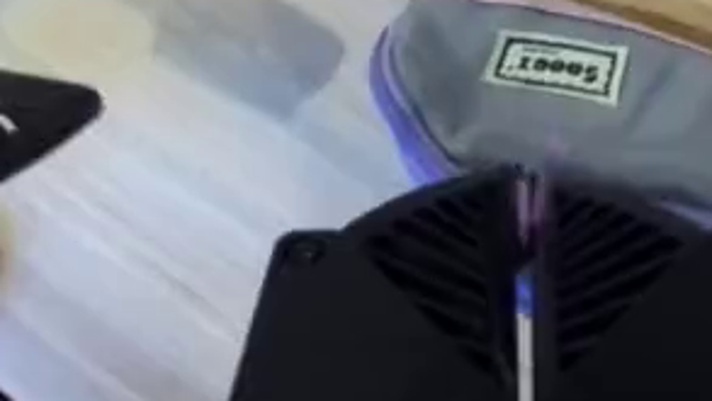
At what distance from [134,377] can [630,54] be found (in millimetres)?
287

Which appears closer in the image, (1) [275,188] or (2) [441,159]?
(2) [441,159]

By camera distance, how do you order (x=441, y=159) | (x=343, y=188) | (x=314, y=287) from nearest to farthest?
(x=314, y=287), (x=441, y=159), (x=343, y=188)

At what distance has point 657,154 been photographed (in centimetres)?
21.5

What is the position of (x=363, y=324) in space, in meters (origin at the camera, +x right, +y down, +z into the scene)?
(0.001, 0.018, 0.137)

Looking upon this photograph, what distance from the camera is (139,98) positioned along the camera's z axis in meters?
0.380

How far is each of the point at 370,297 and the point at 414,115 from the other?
96 mm

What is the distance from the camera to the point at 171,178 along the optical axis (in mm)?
387

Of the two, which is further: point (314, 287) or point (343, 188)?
point (343, 188)

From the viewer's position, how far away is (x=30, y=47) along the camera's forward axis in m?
0.395

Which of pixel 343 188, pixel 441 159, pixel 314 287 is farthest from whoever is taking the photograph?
pixel 343 188

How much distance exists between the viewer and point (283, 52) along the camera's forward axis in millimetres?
347

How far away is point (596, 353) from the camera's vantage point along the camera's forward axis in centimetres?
12.3

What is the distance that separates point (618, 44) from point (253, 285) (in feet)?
0.678

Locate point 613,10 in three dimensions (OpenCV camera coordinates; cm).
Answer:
(8.7, -6.4, 29.0)

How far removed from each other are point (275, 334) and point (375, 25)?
0.209 m

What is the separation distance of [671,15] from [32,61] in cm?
26.3

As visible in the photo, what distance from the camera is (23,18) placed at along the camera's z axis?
1.284 feet

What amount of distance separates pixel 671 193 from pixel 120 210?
0.258 m

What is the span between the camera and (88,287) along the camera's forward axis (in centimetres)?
42.2

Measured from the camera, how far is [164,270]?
0.403 metres

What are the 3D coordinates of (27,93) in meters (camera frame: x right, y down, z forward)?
(-0.076, -0.026, 0.226)

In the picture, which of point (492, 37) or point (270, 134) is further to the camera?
point (270, 134)
